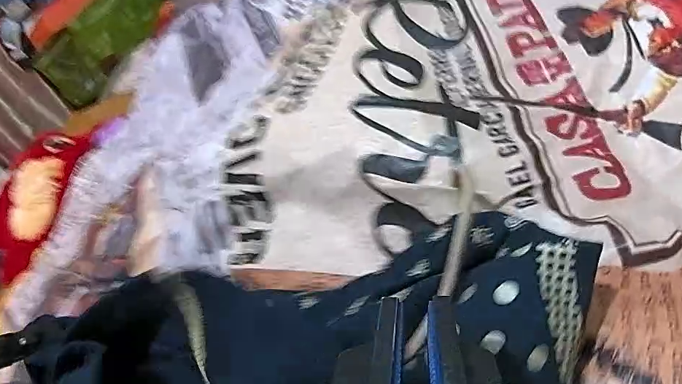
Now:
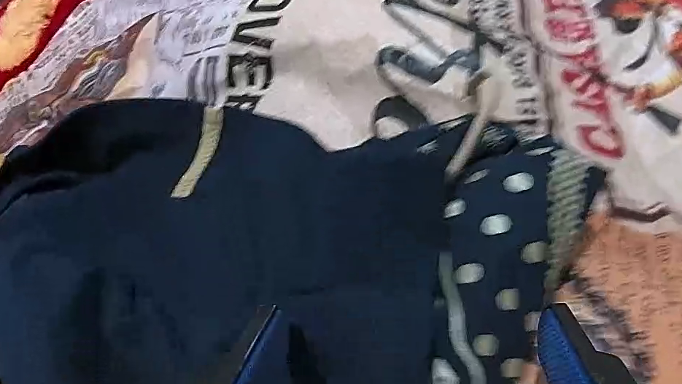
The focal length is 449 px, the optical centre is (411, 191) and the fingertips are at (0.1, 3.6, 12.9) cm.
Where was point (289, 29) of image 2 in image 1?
[272, 159]
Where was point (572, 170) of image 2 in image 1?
[559, 260]
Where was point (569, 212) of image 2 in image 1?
[569, 300]
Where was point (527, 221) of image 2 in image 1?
[523, 330]
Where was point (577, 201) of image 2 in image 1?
[571, 289]
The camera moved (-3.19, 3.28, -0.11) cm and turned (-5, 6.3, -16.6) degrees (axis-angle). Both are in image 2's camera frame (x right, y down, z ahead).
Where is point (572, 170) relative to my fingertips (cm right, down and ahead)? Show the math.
Same point in image 1: (559, 260)
Lens distortion: small
Corrected for the turn = (559, 260) rotated by (5, -6.3, 16.6) degrees = (486, 250)
Shift in x = 486 − 572 = -86 px
Pixels from centre = 486 − 411 = 75 px
Depth = (focal length × move right − pixels from centre × move ahead) / shift = (449 × (-3.19) − 75 × (-0.11)) / (-86) = (-1432.31 − (-8.25)) / (-86) = -1424.06 / (-86) = 16.6 cm
Right of the camera ≈ 6.2 cm
Down from the camera ≈ -0.8 cm
Offset = (right, down, depth) − fingertips = (6.2, -0.8, 16.6) − (0.1, 3.6, 12.9) = (6.1, -4.4, 3.7) cm
Would the fingertips close on that exact spot? no
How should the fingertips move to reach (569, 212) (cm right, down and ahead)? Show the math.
Same point in image 1: (569, 300)
Lens distortion: small
Corrected for the turn = (569, 300) rotated by (5, -6.3, 16.6) degrees = (483, 289)
Shift in x = 483 − 569 = -86 px
Pixels from centre = 483 − 411 = 72 px
Depth = (focal length × move right − pixels from centre × move ahead) / shift = (449 × (-3.19) − 72 × (-0.11)) / (-86) = (-1432.31 − (-7.92)) / (-86) = -1424.39 / (-86) = 16.6 cm
Right of the camera ≈ 6.1 cm
Down from the camera ≈ 0.8 cm
Offset = (right, down, depth) − fingertips = (6.1, 0.8, 16.6) − (0.1, 3.6, 12.9) = (6.0, -2.8, 3.7) cm
Would the fingertips close on that exact spot? no
